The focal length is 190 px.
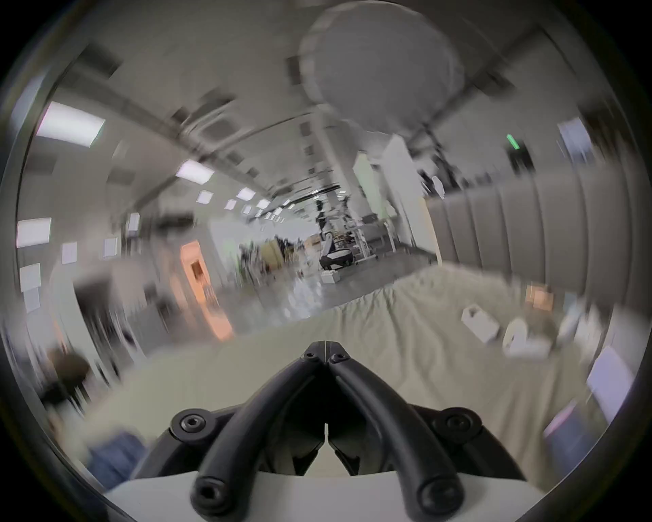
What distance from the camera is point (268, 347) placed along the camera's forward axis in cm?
71.5

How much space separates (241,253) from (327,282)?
4.396 metres

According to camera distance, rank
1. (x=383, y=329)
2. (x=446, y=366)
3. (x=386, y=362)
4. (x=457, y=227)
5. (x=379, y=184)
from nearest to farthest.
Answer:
(x=446, y=366) < (x=386, y=362) < (x=383, y=329) < (x=457, y=227) < (x=379, y=184)

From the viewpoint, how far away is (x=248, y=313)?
10.340ft

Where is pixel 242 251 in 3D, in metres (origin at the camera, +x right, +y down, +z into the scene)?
(-2.920, -0.328, 6.328)

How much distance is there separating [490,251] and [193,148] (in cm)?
411.6

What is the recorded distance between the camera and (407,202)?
2.756 meters

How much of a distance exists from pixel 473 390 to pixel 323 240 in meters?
3.799

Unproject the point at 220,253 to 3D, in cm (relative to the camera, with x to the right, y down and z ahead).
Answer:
(-382.1, -30.3, 630.6)

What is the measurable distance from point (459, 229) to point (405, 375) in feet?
2.136

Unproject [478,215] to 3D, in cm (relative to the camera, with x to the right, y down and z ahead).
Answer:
(56.6, -17.0, 55.7)

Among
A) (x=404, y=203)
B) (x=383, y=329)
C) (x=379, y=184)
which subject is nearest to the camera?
(x=383, y=329)

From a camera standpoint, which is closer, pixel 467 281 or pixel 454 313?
pixel 454 313

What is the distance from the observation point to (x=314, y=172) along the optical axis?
592.2cm

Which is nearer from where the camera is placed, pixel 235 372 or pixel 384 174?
pixel 235 372

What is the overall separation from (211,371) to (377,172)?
3802 mm

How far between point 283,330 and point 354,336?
1.236ft

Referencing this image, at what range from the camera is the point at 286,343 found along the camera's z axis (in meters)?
0.707

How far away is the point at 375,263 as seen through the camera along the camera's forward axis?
301.2cm

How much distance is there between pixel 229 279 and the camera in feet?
21.122

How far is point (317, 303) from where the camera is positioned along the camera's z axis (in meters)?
2.387

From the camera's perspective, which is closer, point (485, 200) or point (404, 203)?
point (485, 200)

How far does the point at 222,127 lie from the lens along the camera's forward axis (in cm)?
246.5
